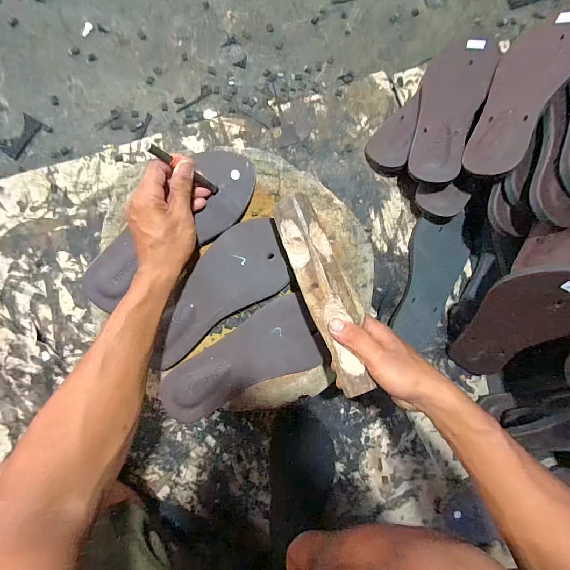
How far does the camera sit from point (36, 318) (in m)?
0.476

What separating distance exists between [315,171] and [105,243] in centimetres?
32.1

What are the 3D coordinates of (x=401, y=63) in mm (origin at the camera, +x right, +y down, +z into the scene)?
(189, -358, 532)

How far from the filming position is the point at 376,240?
52.3 cm

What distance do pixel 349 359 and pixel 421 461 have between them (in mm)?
306

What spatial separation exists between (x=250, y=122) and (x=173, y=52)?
160 millimetres

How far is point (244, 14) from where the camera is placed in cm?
51.3

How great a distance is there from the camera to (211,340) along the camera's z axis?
0.443 m

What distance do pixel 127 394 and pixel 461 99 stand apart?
579 millimetres

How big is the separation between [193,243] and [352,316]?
198mm

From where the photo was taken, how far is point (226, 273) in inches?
16.60

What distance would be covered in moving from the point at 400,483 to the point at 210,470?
0.305 meters

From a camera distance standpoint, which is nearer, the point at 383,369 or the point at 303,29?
the point at 383,369

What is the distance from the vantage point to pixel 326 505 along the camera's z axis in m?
0.515

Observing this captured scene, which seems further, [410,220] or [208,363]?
[410,220]

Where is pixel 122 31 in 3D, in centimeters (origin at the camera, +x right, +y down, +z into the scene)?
(-24.4, -38.2, 49.5)

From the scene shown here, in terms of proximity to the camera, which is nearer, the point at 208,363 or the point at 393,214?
the point at 208,363

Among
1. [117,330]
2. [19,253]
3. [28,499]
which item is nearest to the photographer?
[28,499]

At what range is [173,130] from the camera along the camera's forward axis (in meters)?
0.499

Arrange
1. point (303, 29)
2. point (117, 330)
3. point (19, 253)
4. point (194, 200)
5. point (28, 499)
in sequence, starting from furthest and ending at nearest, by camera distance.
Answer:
point (303, 29) > point (19, 253) > point (194, 200) > point (117, 330) > point (28, 499)

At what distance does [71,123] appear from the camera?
1.596 feet

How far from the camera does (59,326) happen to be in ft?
1.565

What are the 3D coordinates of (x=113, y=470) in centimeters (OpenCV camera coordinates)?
(-15.3, 16.5, 29.2)
